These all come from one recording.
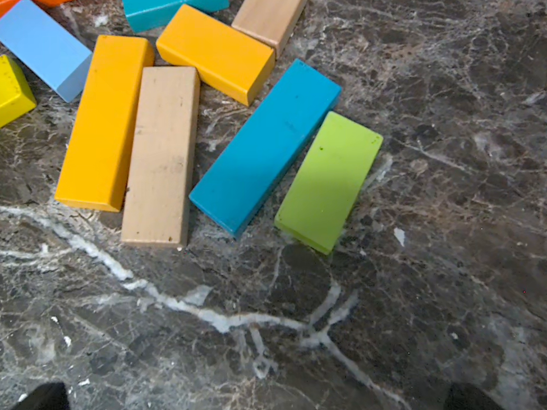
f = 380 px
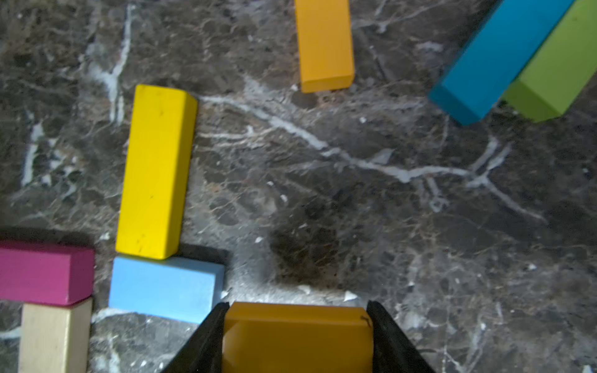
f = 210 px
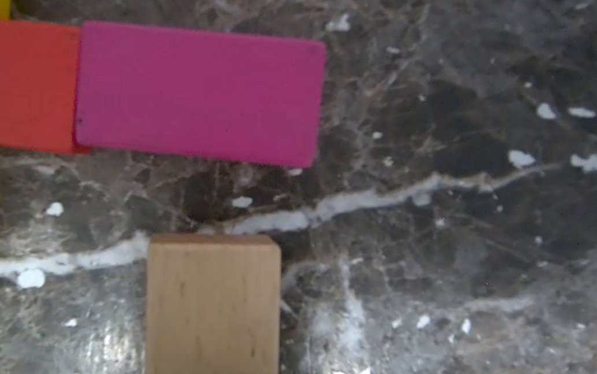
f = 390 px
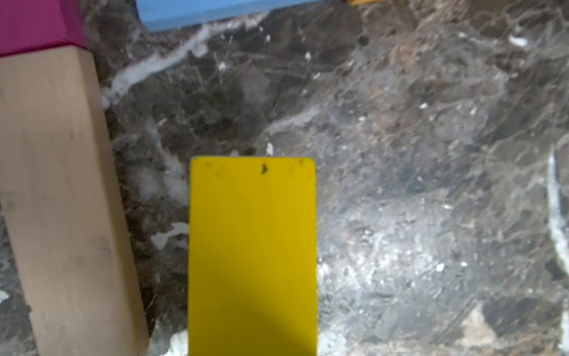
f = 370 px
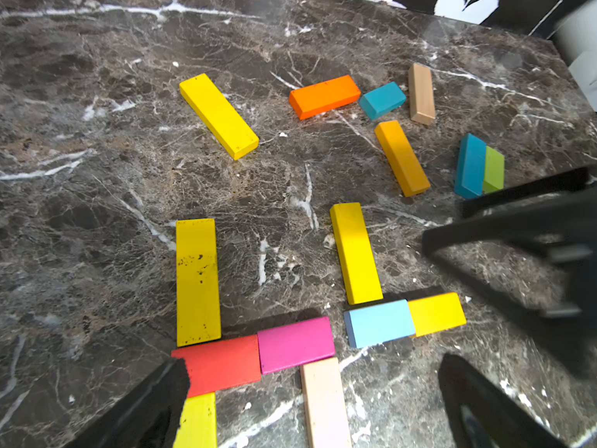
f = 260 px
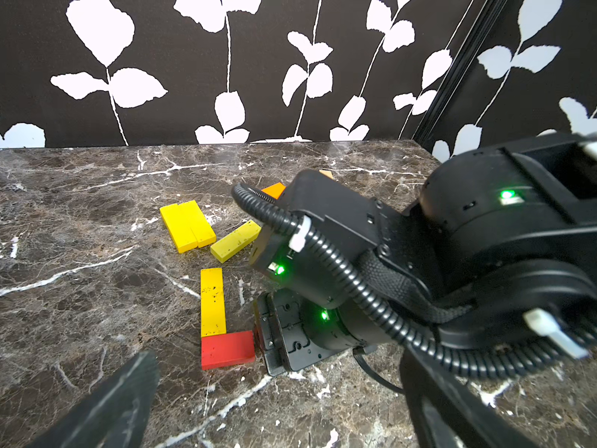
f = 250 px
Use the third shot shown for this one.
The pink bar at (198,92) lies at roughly 91mm from the camera.
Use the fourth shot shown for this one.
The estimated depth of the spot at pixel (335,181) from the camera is 125mm.
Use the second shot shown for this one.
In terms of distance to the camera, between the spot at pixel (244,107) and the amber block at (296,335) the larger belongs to the spot at pixel (244,107).
